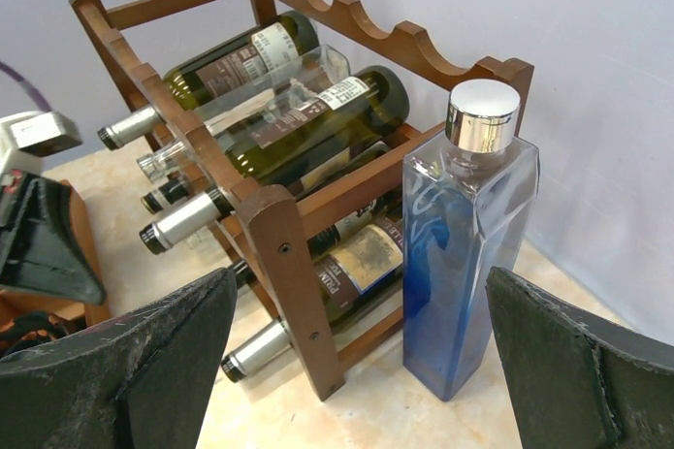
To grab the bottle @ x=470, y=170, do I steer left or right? Right
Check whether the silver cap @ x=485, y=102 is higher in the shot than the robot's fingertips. Yes
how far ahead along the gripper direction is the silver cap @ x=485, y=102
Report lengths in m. Approximately 0.090 meters
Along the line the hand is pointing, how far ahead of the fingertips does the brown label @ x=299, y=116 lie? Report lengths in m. Approximately 0.256 meters
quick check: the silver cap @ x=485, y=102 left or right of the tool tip Right
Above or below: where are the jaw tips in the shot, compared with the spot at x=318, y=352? Above
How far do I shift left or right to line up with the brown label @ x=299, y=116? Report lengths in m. Left by 0.066 meters
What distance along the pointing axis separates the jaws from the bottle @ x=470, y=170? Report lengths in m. Approximately 0.078 meters
